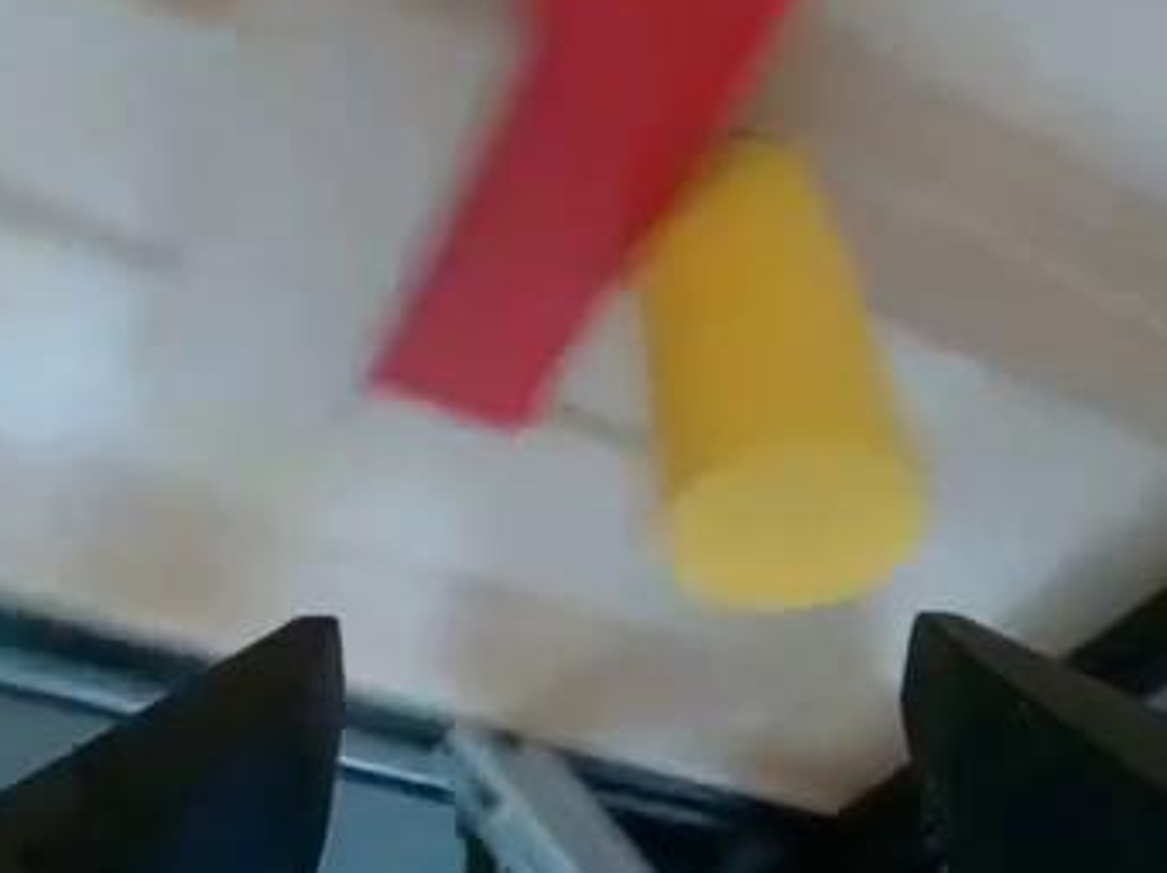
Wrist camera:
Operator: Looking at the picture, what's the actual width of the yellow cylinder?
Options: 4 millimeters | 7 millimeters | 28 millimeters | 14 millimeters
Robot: 28 millimeters
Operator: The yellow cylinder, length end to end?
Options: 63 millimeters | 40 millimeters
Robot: 63 millimeters
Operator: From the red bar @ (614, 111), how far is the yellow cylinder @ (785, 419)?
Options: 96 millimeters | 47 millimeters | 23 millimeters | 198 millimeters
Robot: 47 millimeters
